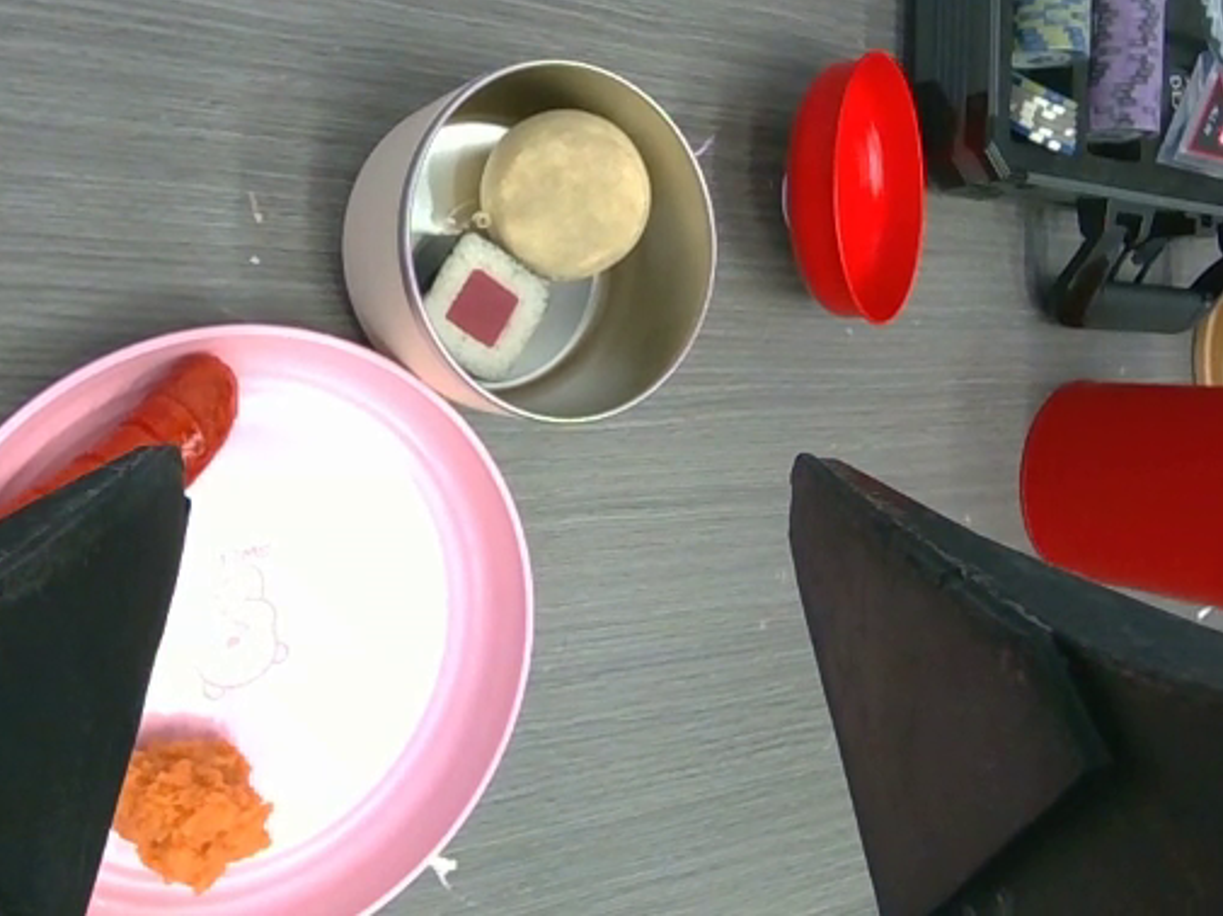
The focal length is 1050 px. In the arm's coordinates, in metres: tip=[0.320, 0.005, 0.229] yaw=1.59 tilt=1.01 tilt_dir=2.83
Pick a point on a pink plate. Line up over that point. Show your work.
Pink plate: pixel (371, 553)
Where the gripper would land: (204, 431)
Gap right in the picture ≈ 0.063 m
Gap up in the picture ≈ -0.043 m
Picture right, in the arm's axes = (cos(yaw), sin(yaw)) = (cos(1.59), sin(1.59)) = (-0.019, 1.000)
Picture up, in the arm's axes = (-sin(yaw), cos(yaw)) = (-1.000, -0.019)
Move = gap right × picture right + gap up × picture up = 0.063 × (-0.019, 1.000) + (-0.043) × (-1.000, -0.019) = (0.042, 0.064) m
Target = tip + move = (0.320, 0.005) + (0.042, 0.064) = (0.362, 0.069) m
Length of the move = √(0.042² + 0.064²) = 0.077 m
Lined up to begin with (within 0.02 m)? 0.077 ≥ 0.02, so no
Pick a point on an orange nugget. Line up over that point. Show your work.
Orange nugget: pixel (192, 813)
Where the gripper would land: (204, 431)
Gap right in the picture ≈ -0.002 m
Gap up in the picture ≈ -0.111 m
Picture right, in the arm's axes = (cos(yaw), sin(yaw)) = (cos(1.59), sin(1.59)) = (-0.019, 1.000)
Picture up, in the arm's axes = (-sin(yaw), cos(yaw)) = (-1.000, -0.019)
Move = gap right × picture right + gap up × picture up = -0.002 × (-0.019, 1.000) + (-0.111) × (-1.000, -0.019) = (0.111, 0.000) m
Target = tip + move = (0.320, 0.005) + (0.111, 0.000) = (0.431, 0.005) m
Length of the move = √(0.111² + 0.000²) = 0.111 m
Lined up to begin with (within 0.02 m)? 0.111 ≥ 0.02, so no
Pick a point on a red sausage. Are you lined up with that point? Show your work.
Red sausage: pixel (165, 420)
Where the gripper would land: (204, 431)
Gap right in the picture ≈ -0.011 m
Gap up in the picture ≈ 0.003 m
Picture right, in the arm's axes = (cos(yaw), sin(yaw)) = (cos(1.59), sin(1.59)) = (-0.019, 1.000)
Picture up, in the arm's axes = (-sin(yaw), cos(yaw)) = (-1.000, -0.019)
Move = gap right × picture right + gap up × picture up = -0.011 × (-0.019, 1.000) + 0.003 × (-1.000, -0.019) = (-0.003, -0.011) m
Target = tip + move = (0.320, 0.005) + (-0.003, -0.011) = (0.317, -0.006) m
Length of the move = √((-0.003)² + (-0.011)²) = 0.011 m
Lined up (within 0.02 m)? 0.011 < 0.02, so yes
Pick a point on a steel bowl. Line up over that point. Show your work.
Steel bowl: pixel (662, 275)
Where the gripper would land: (204, 431)
Gap right in the picture ≈ 0.158 m
Gap up in the picture ≈ 0.054 m
Picture right, in the arm's axes = (cos(yaw), sin(yaw)) = (cos(1.59), sin(1.59)) = (-0.019, 1.000)
Picture up, in the arm's axes = (-sin(yaw), cos(yaw)) = (-1.000, -0.019)
Move = gap right × picture right + gap up × picture up = 0.158 × (-0.019, 1.000) + 0.054 × (-1.000, -0.019) = (-0.057, 0.157) m
Target = tip + move = (0.320, 0.005) + (-0.057, 0.157) = (0.263, 0.162) m
Length of the move = √((-0.057)² + 0.157²) = 0.167 m
Lined up to begin with (within 0.02 m)? 0.167 ≥ 0.02, so no
